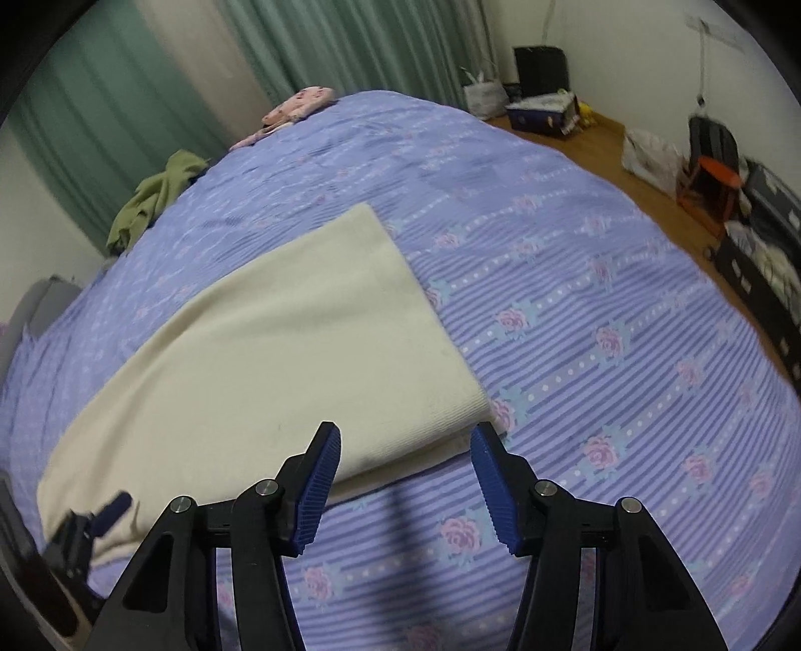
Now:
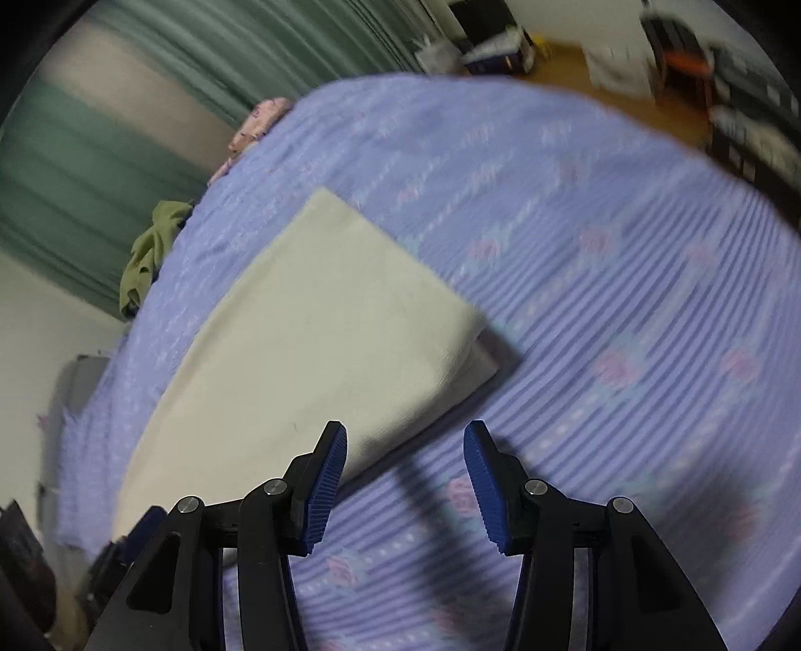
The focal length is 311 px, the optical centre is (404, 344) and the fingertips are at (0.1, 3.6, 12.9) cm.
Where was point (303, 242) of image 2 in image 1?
[332, 250]
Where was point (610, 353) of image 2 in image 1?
[599, 438]
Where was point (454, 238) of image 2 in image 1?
[486, 298]
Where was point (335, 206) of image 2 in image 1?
[372, 225]
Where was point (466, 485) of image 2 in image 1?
[460, 524]
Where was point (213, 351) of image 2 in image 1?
[208, 327]
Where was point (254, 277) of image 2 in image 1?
[268, 266]
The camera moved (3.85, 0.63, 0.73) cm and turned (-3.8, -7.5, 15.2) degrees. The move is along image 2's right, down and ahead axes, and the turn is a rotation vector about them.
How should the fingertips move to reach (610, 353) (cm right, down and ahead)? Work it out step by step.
Same point in image 1: (599, 438)
Lens distortion: too large to triangulate
Estimated depth ~ 11.4 cm
Right of the camera ~ 9.0 cm
Down from the camera ~ 0.4 cm
Offset = (right, down, depth) - fingertips = (9.0, 0.4, 11.4) - (0.1, 3.6, 12.9) = (8.9, -3.2, -1.5) cm
Would the fingertips close on that exact spot? no
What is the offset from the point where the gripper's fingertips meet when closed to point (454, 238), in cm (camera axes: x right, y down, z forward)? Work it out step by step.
Same point in image 1: (486, 298)
Lens distortion: small
Corrected for the turn = (486, 298) rotated by (3.8, 7.5, -15.2) degrees = (514, 248)
Shift in x = 514 - 454 = 60 px
Pixels from centre = 514 - 404 = 110 px
Depth = (focal length * move right - pixels from centre * move ahead) / shift = (311 * 3.85 - 110 * 0.73) / 60 = (1197.35 - 80.3) / 60 = 1117.05 / 60 = 18.6 cm
Right of the camera ~ 3.2 cm
Down from the camera ~ -6.8 cm
Offset = (right, down, depth) - fingertips = (3.2, -6.8, 18.6) - (0.1, 3.6, 12.9) = (3.1, -10.4, 5.7) cm
Would the fingertips close on that exact spot? no
